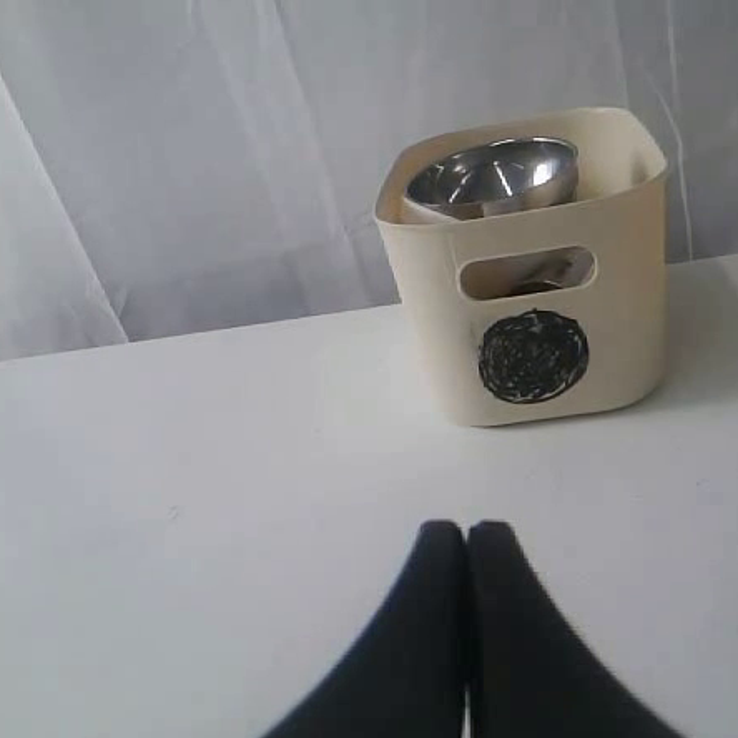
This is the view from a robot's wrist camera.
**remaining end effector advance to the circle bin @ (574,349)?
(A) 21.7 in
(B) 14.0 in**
(B) 14.0 in

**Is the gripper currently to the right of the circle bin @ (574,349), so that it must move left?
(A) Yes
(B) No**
(B) No

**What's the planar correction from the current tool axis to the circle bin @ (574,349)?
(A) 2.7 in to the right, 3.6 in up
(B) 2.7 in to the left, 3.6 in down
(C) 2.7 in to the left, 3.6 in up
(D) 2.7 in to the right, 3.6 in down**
(D) 2.7 in to the right, 3.6 in down

